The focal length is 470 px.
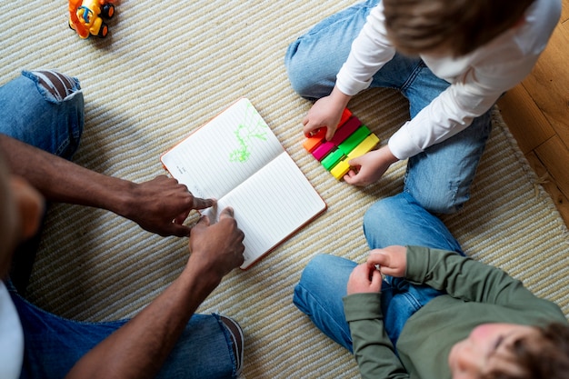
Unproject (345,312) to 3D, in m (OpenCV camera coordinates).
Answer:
(0.11, 0.21, 0.82)

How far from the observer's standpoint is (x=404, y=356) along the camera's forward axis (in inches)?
30.6

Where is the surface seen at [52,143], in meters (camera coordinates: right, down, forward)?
(-0.43, -0.09, 0.87)

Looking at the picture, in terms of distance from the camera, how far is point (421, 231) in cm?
88

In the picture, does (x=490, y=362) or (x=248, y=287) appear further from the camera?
(x=248, y=287)

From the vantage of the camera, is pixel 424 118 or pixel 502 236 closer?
pixel 424 118

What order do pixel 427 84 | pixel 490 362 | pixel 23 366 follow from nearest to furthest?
pixel 490 362 → pixel 23 366 → pixel 427 84

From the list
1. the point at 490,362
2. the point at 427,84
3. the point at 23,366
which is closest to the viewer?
the point at 490,362

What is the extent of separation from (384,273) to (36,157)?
611 millimetres

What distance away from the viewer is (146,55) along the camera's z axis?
3.29 feet

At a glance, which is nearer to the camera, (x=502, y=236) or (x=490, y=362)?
(x=490, y=362)

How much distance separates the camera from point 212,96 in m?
0.99

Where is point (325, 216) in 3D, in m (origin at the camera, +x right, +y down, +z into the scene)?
(0.09, 0.06, 0.97)

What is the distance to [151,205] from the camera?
804 millimetres

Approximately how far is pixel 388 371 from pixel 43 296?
686 millimetres

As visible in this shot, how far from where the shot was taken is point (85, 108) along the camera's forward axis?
992mm

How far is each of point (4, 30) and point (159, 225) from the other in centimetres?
57

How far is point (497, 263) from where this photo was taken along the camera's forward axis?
97 centimetres

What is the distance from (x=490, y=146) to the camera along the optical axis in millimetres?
996

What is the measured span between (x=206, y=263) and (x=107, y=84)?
47 centimetres

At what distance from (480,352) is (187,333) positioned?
494 millimetres

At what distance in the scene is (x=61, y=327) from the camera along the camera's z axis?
79cm

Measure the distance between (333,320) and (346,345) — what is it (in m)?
0.06
